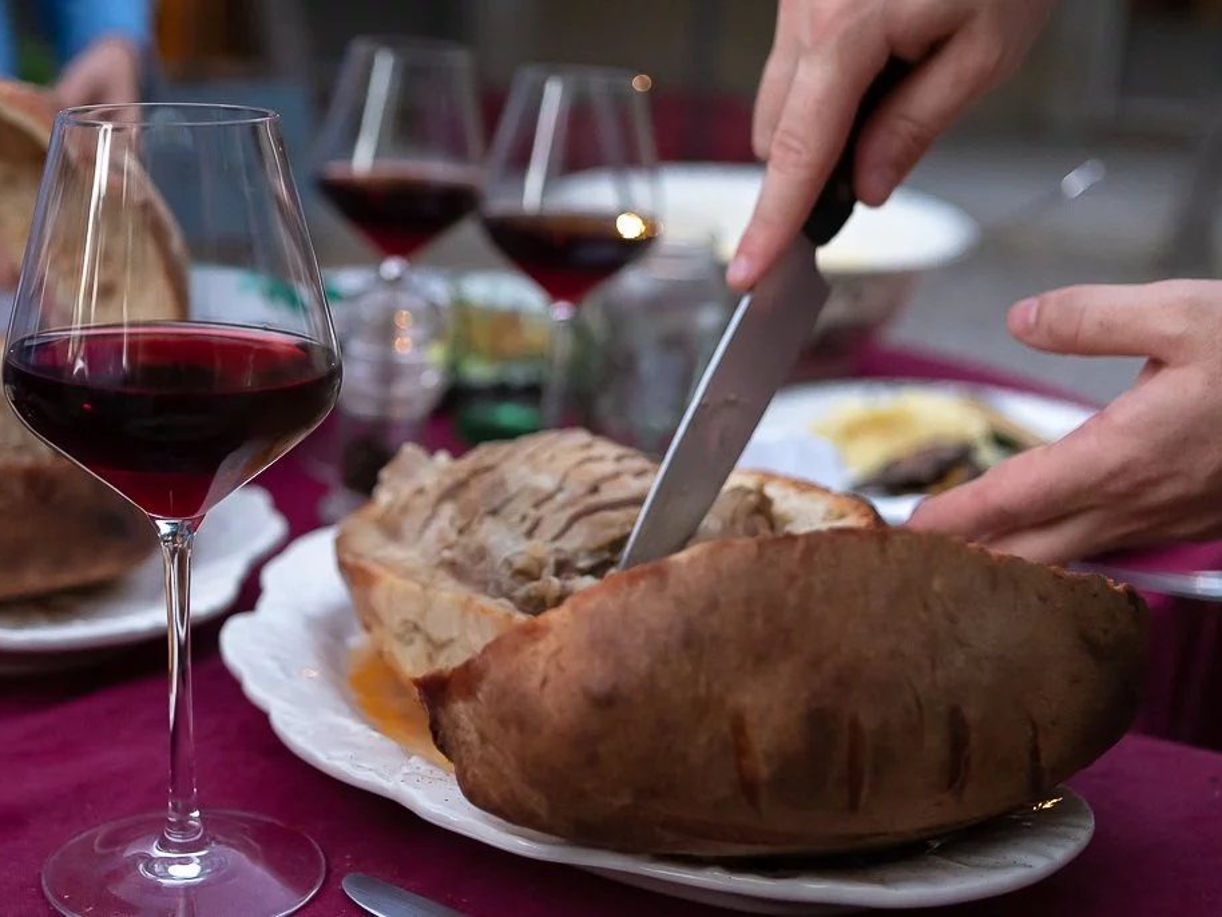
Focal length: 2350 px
The carving knife at 750,364: how wide? Tell me briefly. Answer: For the carving knife at 750,364, the width is 1.1 inches.
what is distance of the carving knife at 750,364 to the camera
Tell me briefly. Answer: The distance between the lens and the carving knife at 750,364 is 36.9 inches.
